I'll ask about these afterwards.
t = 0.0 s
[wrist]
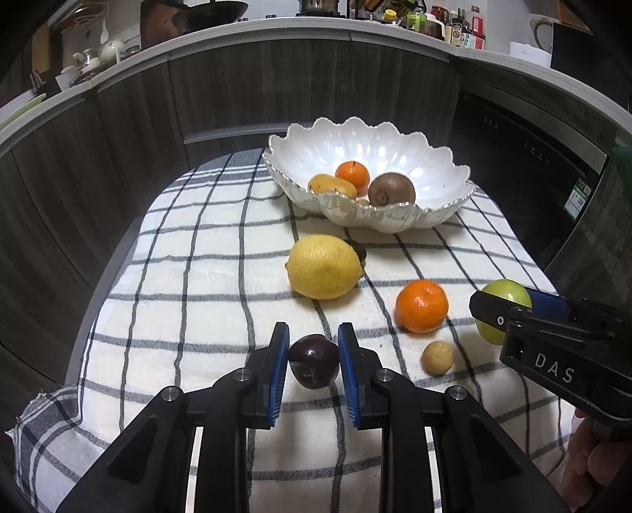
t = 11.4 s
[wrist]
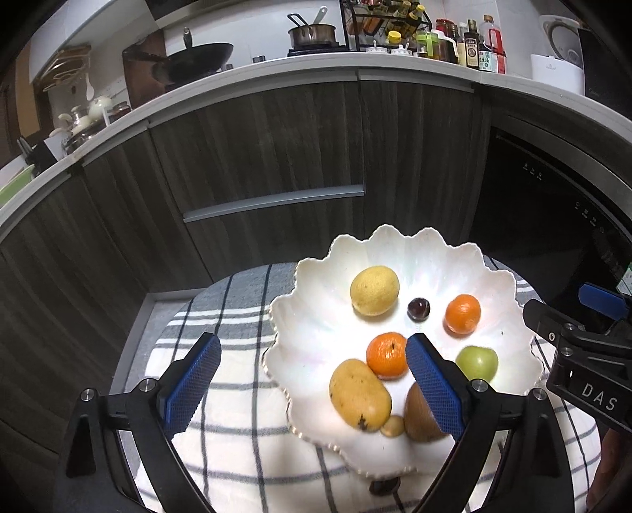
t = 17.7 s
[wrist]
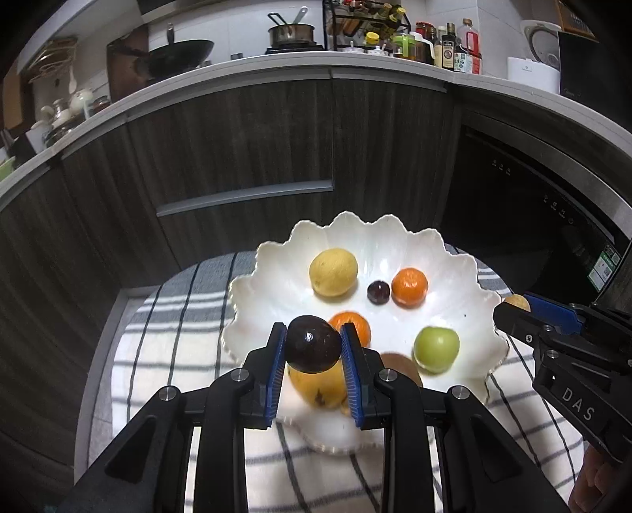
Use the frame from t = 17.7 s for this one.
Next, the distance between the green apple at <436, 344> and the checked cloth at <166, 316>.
roughly 33.8 centimetres
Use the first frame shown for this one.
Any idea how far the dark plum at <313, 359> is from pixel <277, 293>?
roughly 12.0 centimetres
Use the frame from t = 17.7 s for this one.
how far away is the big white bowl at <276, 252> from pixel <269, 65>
roughly 49.7 centimetres
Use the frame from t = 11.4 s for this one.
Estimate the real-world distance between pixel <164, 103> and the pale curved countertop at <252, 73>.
roughly 25.2 centimetres
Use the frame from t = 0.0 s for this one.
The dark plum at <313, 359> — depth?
roughly 10.8 centimetres
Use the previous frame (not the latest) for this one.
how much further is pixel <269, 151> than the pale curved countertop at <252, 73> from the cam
roughly 17.4 centimetres
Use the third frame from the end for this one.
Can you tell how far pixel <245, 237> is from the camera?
roughly 26.9 centimetres
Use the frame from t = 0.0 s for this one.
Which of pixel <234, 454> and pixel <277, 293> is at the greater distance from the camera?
pixel <277, 293>
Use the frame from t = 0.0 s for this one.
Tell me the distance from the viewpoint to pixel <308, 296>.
roughly 20.3 centimetres
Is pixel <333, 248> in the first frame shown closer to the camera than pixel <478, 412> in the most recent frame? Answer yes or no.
no
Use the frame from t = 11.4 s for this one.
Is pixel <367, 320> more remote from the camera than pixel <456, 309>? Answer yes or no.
yes
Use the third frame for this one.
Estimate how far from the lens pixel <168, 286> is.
roughly 33.8 centimetres
